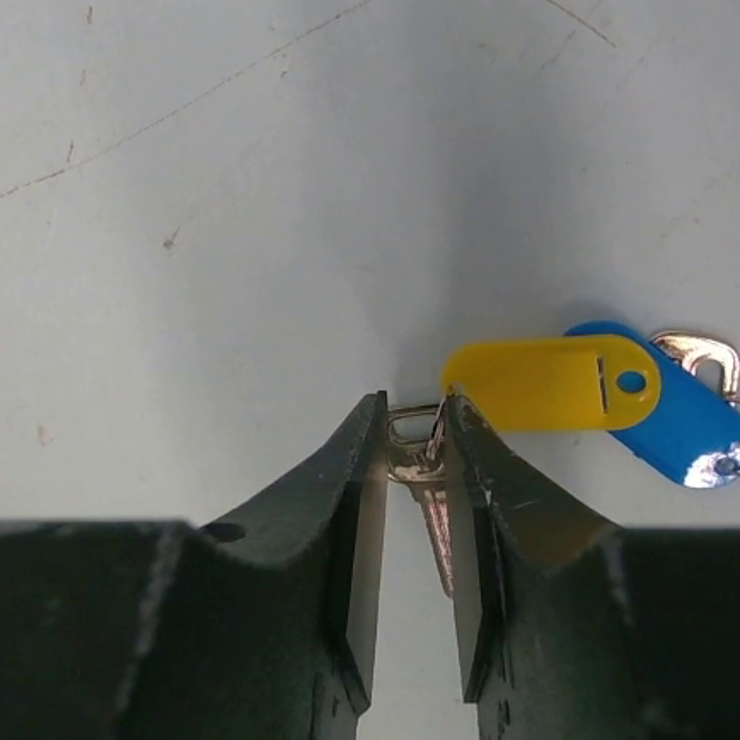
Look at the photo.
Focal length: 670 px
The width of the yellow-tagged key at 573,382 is 2.1 centimetres.
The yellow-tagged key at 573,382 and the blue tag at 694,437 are 2.9 centimetres apart.
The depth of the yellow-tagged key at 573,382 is 15.2 centimetres.
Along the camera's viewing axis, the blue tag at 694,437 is 14.9 centimetres out.
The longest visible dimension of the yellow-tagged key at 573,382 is 4.9 centimetres.
